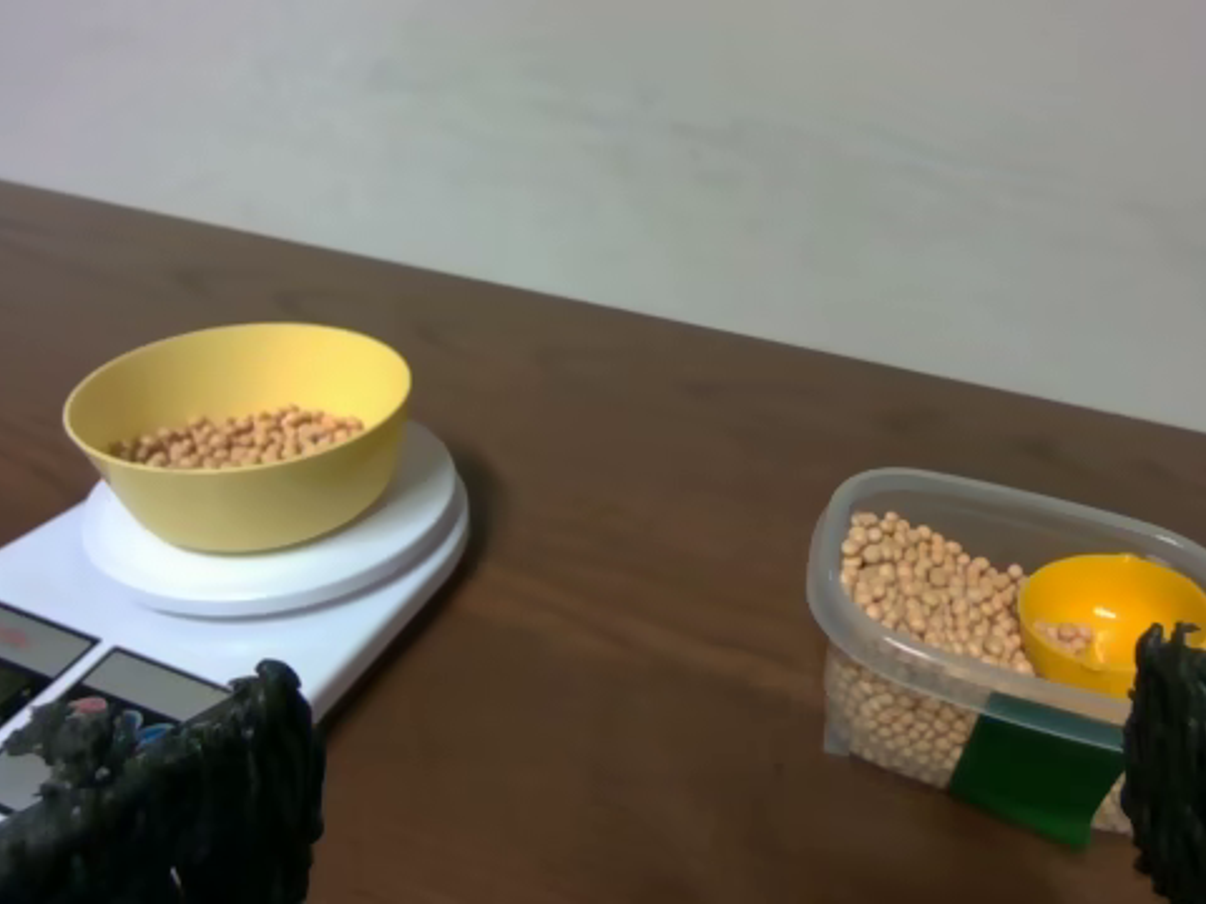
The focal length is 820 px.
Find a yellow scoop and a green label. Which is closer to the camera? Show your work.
Yellow scoop: pixel (1114, 593), depth ≈ 31.6 cm
Green label: pixel (1041, 757), depth ≈ 25.9 cm
Compare the depths: 25.9 < 31.6
Closer: green label
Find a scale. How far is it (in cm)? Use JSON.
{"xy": [96, 616], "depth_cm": 28.1}
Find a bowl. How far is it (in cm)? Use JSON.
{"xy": [232, 372], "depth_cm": 34.7}
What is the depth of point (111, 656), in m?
0.269
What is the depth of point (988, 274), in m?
0.569
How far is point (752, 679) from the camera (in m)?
0.323
